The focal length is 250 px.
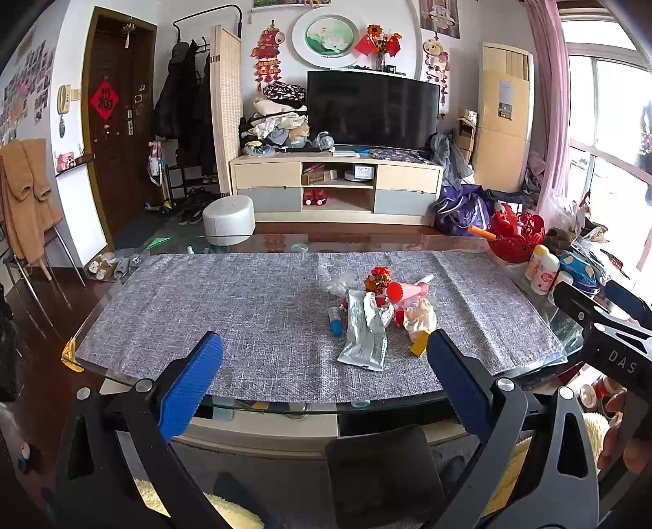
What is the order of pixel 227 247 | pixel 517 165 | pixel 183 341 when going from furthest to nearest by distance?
pixel 517 165, pixel 227 247, pixel 183 341

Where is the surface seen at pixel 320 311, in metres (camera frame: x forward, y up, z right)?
(0.457, -0.090, -0.012)

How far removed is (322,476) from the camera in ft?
1.49

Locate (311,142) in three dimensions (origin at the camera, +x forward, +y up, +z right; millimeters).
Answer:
(1775, 918, -118)

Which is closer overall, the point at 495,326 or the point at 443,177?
the point at 495,326

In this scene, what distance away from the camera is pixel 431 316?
391mm

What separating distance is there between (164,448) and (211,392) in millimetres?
319

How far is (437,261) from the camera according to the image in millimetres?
609

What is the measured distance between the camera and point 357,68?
5.274ft

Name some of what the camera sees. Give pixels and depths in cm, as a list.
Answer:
- silver foil wrapper (364, 338): 38.5 cm
- yellow block (420, 346): 35.6 cm
- crumpled beige tissue (420, 315): 39.3 cm
- red-orange pompom (378, 279): 42.5 cm
- grey table mat (204, 309): 44.6 cm
- red cone-shaped horn (406, 291): 41.4 cm

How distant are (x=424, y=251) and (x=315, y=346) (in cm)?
42.1

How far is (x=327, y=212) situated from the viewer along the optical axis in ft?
5.75

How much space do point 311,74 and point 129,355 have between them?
2.05 m

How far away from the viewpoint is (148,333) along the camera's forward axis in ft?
1.23

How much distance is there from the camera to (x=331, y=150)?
1.70 m

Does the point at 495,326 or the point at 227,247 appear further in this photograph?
the point at 227,247

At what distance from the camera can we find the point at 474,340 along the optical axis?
1.259 ft

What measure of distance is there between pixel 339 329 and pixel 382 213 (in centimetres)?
145.6
